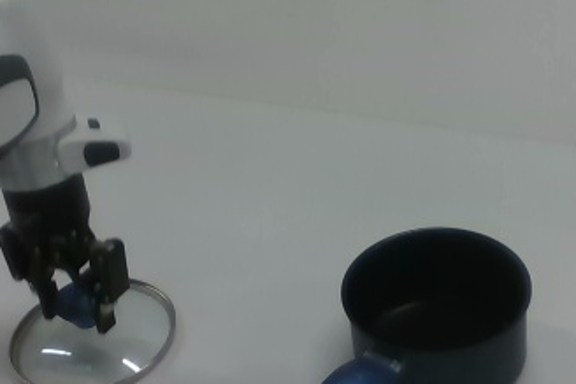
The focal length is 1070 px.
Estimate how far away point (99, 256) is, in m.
0.983
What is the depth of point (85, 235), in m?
1.004
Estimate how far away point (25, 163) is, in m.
0.937
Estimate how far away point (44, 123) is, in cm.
93.1
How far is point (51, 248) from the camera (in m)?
1.017
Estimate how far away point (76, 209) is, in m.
0.986
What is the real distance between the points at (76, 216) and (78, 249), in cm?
3.4
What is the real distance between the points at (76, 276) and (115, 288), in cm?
3.8
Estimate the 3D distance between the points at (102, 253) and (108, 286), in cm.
3.8
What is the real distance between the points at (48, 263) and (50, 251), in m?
0.018
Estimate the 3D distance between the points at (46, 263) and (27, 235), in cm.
6.1
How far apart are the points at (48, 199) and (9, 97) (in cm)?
13.4
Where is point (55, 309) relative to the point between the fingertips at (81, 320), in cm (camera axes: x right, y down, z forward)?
-2.9, -0.9, 1.4
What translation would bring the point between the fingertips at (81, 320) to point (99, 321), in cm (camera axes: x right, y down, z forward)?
2.3, -0.3, -3.3
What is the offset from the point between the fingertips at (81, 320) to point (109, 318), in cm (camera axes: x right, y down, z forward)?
3.4, -0.7, -3.5
